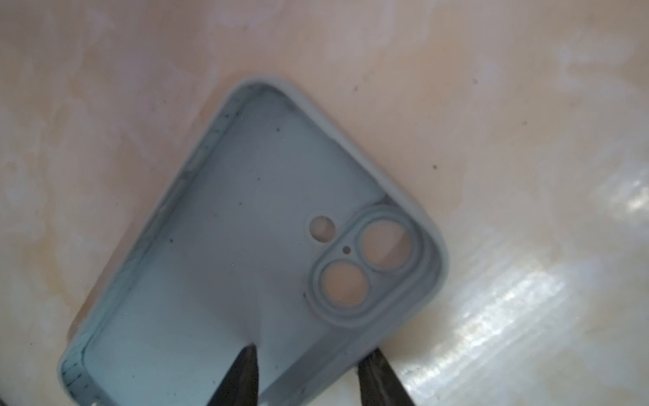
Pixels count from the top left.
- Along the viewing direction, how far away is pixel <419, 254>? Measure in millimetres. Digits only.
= 88
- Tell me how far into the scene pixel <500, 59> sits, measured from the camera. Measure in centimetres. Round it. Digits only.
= 7
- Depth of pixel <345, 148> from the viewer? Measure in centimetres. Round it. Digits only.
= 8
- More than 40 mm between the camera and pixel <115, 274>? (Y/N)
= Y
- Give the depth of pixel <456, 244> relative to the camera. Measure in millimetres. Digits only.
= 86
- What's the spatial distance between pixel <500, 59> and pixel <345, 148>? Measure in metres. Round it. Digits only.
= 0.04
